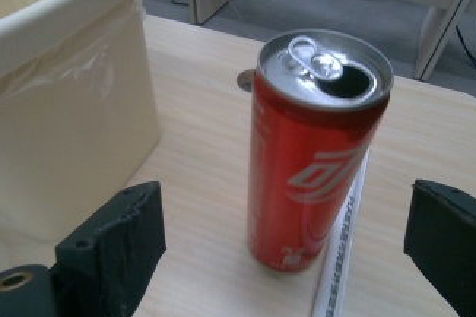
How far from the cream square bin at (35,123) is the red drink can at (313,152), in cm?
14.3
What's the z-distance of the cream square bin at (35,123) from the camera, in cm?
16.4
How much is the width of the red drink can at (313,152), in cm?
5.2
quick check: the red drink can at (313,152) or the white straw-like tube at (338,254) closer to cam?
red drink can
